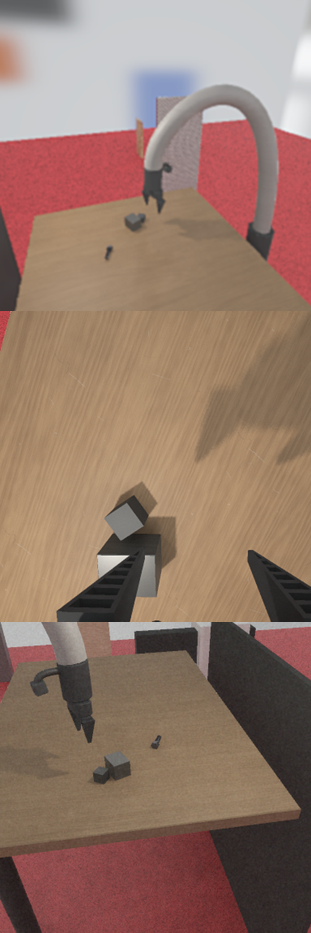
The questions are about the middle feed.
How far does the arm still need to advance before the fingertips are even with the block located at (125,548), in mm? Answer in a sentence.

Depth-wise, along the approach, the block located at (125,548) lies in front of the fingers by 57 millimetres.

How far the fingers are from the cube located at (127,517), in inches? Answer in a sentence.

Measured at the fingertips, my distance to the cube located at (127,517) is 3.4 inches.

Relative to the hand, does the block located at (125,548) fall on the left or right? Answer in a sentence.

Measured against the claw, the block located at (125,548) lies left.

